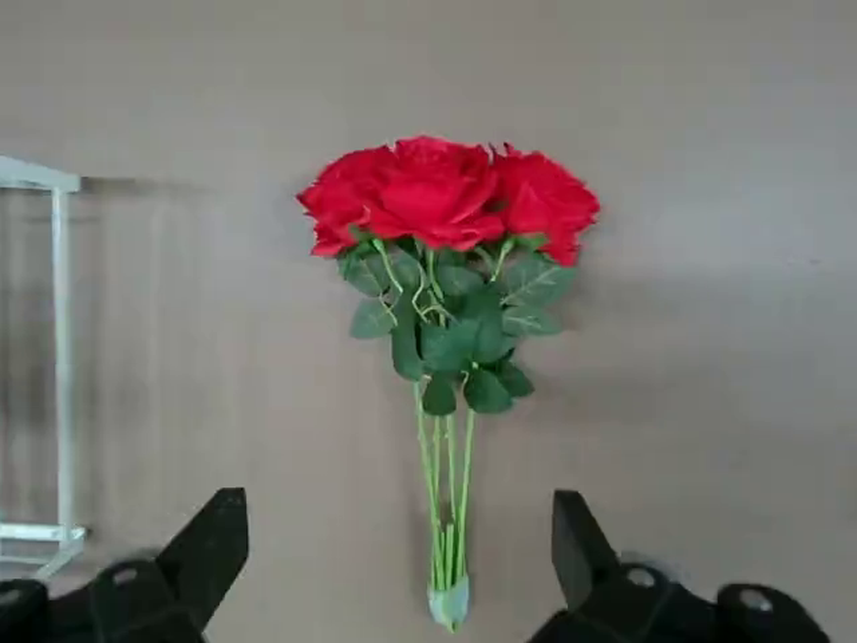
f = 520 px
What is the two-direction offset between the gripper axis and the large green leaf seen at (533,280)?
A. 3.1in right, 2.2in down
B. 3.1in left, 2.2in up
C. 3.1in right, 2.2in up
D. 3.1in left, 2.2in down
C. 3.1in right, 2.2in up
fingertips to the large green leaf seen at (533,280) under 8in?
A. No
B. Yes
A. No
